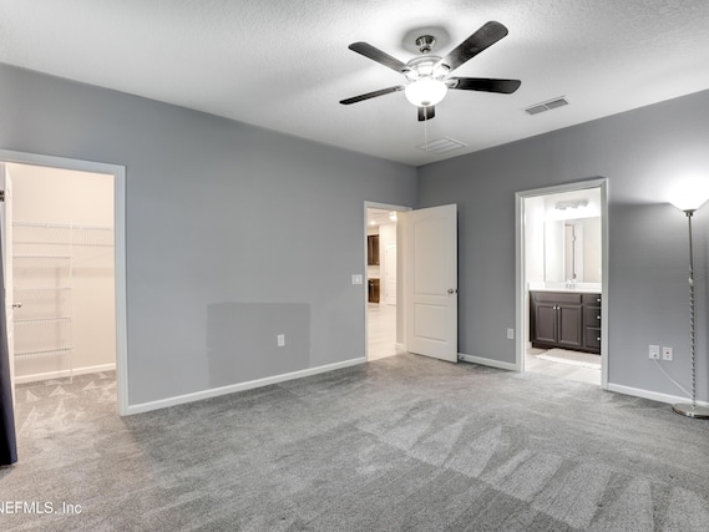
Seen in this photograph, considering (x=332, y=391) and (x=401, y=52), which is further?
(x=332, y=391)

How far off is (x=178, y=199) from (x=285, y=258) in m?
1.26

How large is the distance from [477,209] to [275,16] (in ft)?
11.4

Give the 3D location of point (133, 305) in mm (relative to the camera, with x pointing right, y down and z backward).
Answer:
(-1885, 340, -3179)

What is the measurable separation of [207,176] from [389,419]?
276cm

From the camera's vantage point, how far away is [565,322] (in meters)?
5.48

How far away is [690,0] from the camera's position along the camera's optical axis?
7.08 feet

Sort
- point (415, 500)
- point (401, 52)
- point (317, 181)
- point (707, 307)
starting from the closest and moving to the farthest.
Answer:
point (415, 500), point (401, 52), point (707, 307), point (317, 181)

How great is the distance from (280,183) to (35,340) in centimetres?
321

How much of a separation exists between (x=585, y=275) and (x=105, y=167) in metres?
6.20

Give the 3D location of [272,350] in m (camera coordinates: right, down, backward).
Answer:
(-0.89, 0.91, -4.06)

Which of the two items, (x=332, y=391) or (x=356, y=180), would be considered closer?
(x=332, y=391)

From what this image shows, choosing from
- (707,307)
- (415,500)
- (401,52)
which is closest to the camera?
(415,500)

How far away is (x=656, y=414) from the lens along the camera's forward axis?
128 inches

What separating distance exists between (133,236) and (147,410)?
1513 mm

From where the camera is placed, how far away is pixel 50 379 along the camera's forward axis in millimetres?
4145

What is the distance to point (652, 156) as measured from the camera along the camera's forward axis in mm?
3563

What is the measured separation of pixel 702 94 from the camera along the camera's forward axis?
3.30 m

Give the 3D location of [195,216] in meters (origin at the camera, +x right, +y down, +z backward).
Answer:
(-1.51, -0.47, -3.53)

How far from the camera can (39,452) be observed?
2.51m

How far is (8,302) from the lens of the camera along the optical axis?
2808 mm

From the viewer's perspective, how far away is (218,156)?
369 centimetres

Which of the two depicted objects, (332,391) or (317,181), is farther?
(317,181)
